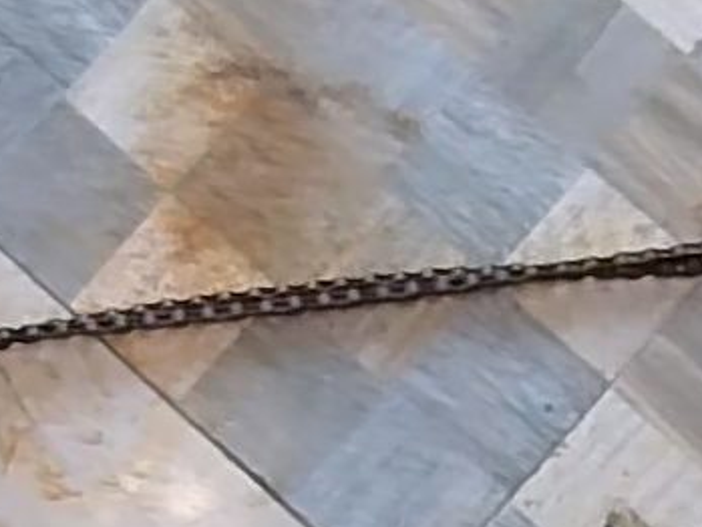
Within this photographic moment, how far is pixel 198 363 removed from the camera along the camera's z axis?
0.525 m

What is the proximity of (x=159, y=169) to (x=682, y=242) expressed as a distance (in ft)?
0.756

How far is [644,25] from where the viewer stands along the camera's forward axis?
1.791 feet

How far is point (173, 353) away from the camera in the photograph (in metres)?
0.525

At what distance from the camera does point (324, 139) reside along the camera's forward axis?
0.536m

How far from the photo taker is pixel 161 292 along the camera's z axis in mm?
525

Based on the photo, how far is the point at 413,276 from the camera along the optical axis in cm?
52.4

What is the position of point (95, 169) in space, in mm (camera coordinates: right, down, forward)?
(-114, -42, 529)

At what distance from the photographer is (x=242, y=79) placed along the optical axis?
53.4 cm

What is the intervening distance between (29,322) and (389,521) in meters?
0.181

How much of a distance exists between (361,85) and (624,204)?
127mm

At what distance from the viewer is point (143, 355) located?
52.3cm

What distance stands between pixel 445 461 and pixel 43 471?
177 mm

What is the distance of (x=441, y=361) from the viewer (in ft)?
1.740

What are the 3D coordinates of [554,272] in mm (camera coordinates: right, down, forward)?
(87, 4, 530)

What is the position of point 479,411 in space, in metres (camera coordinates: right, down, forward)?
(0.055, 0.064, 0.530)

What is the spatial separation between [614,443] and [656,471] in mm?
21

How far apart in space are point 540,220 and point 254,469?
6.54 inches
